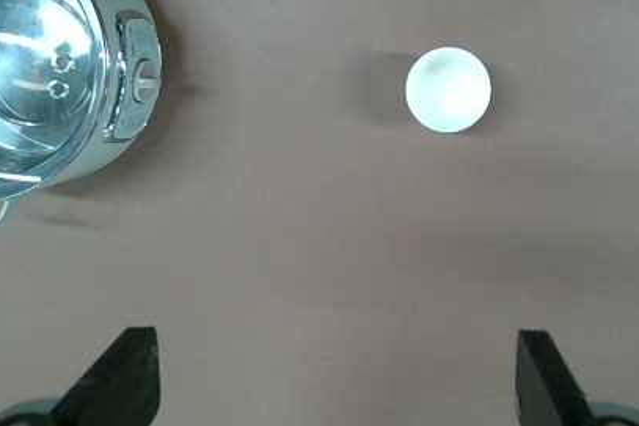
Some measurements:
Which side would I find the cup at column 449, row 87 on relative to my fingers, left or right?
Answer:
right
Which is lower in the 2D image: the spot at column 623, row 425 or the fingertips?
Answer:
the spot at column 623, row 425
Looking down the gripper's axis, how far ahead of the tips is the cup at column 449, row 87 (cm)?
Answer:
around 41.2cm
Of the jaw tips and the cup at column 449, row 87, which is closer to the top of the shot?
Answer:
the cup at column 449, row 87
